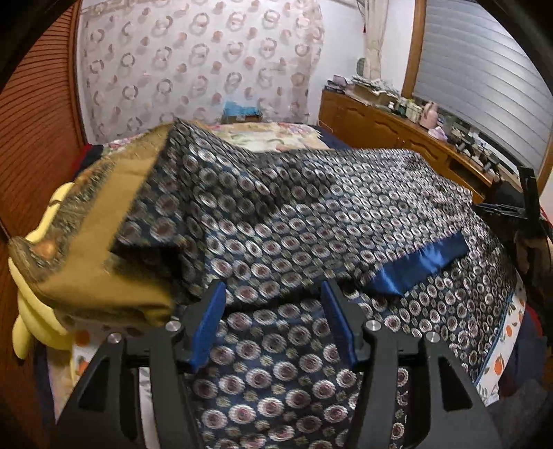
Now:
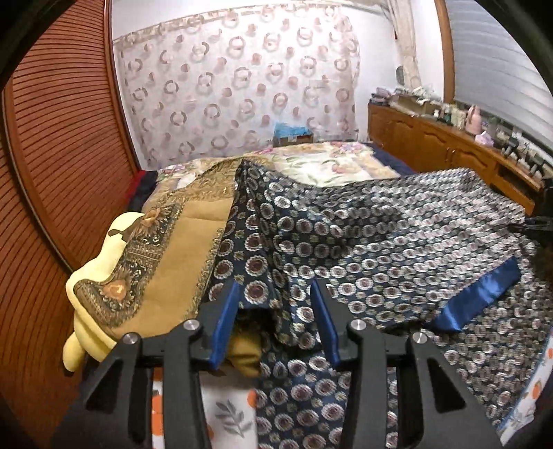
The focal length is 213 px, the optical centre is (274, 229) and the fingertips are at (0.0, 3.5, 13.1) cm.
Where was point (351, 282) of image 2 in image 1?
[277, 241]
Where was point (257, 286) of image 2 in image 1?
[164, 223]
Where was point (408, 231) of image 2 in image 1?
[342, 197]
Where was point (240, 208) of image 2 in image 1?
[162, 156]
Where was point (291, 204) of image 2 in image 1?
[217, 159]
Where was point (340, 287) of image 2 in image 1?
[264, 245]
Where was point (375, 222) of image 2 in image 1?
[307, 185]
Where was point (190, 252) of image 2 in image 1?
[115, 206]
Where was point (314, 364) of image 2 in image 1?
[234, 323]
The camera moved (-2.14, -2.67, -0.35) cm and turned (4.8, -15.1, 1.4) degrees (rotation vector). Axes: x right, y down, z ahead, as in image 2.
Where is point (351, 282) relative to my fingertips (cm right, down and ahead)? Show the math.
Match in image 1: (277, 241)
Lens distortion: too large to triangulate
Depth ≈ 20.9 cm
Right of the camera ≈ 8.1 cm
Down from the camera ≈ 5.6 cm
From the fingertips = (right, down, depth) − fingertips = (8.1, 5.6, 20.9) − (0.0, 3.5, 13.1) = (8.1, 2.1, 7.8) cm
Would closing now pinch that exact spot? no
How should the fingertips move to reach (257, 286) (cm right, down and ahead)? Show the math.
Match in image 1: (164, 223)
Lens distortion: small
Corrected for the turn = (164, 223) rotated by (-4.8, 15.1, -1.4) degrees = (228, 242)
Parallax in y = 242 − 286 = -44 px
Pixels from centre = 242 − 229 = 13 px
Depth = (focal length × move down − pixels from centre × move ahead) / parallax = (213 × (-2.67) − 13 × (-0.35)) / (-44) = (-568.71 − (-4.55)) / (-44) = -564.16 / (-44) = 12.8 cm
Right of the camera = (x − centre x) × depth / focal length = (257 − 274) × 12.8 / 213 = -1.0 cm
Down from the camera = (y − centre y) × depth / focal length = (286 − 229) × 12.8 / 213 = 3.4 cm
From the fingertips = (right, down, depth) − fingertips = (-1.0, 3.4, 12.8) − (0.0, 3.5, 13.1) = (-1.0, -0.1, -0.3) cm
Would closing now pinch that exact spot? yes
